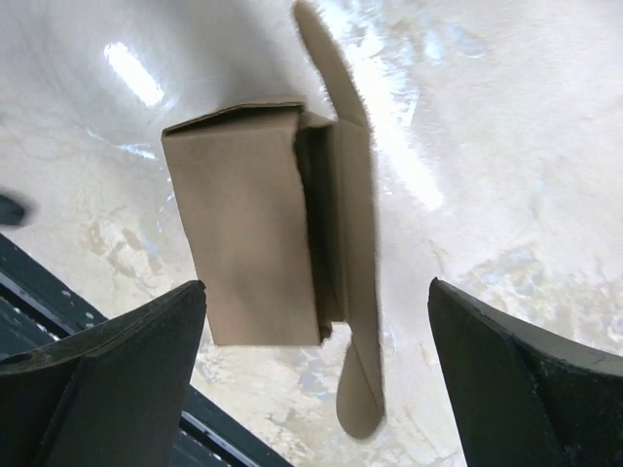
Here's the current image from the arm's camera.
<question>Measure how much further back the surface at column 56, row 125 is relative to the surface at column 542, row 417.
(A) 293 mm
(B) 174 mm</question>
<answer>B</answer>
<question>Range to the surface at column 498, row 330?
(A) 192 mm
(B) 91 mm
(C) 43 mm</question>
<answer>B</answer>
<question>Find the distance between the surface at column 498, row 330 and the surface at column 56, row 125.
(A) 281 mm
(B) 136 mm</question>
<answer>A</answer>
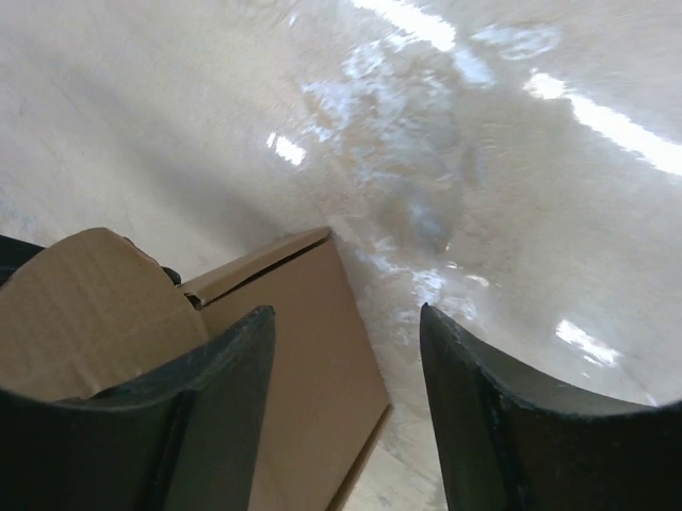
<question>Measure how much further back the surface at column 243, row 129 is relative to the surface at column 57, row 395.
(A) 115 mm
(B) 381 mm
(C) 209 mm
(D) 63 mm</question>
<answer>A</answer>
<question>Range to the surface at column 262, row 269?
(A) 123 mm
(B) 358 mm
(C) 251 mm
(D) 176 mm</question>
<answer>D</answer>
<question>Find the distance between the surface at column 346, row 91 and the surface at column 243, row 129.
(A) 64 mm
(B) 32 mm</question>
<answer>A</answer>
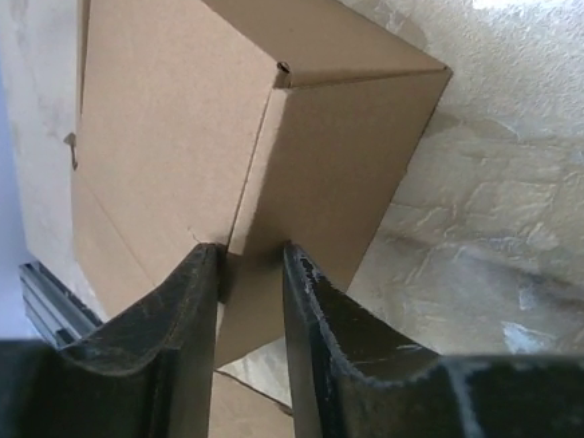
<question>Range to the surface at column 430, row 287?
(A) 41 mm
(B) 168 mm
(C) 341 mm
(D) 83 mm</question>
<answer>B</answer>
<question>Find the distance between the surface at column 444, row 137 and the surface at column 393, row 257.
(A) 45 mm
(B) 26 mm
(C) 77 mm
(D) 131 mm</question>
<answer>A</answer>
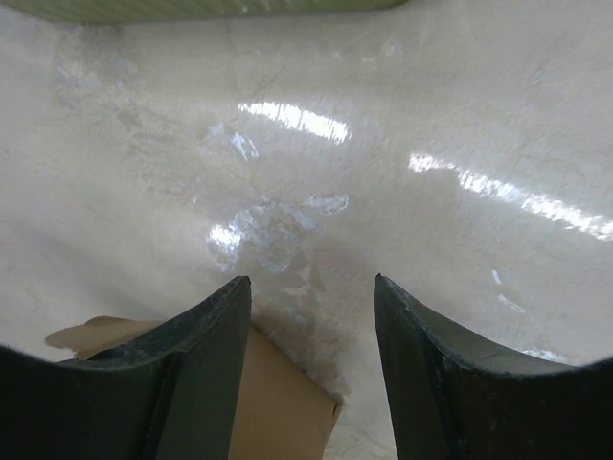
<question>Range to the surface at column 181, row 200?
(A) 295 mm
(B) 532 mm
(C) 164 mm
(D) 959 mm</question>
<answer>A</answer>
<question>Find the distance between the surface at column 58, row 207 and the surface at column 251, row 255.
(A) 191 mm
(B) 417 mm
(C) 908 mm
(D) 88 mm</question>
<answer>A</answer>
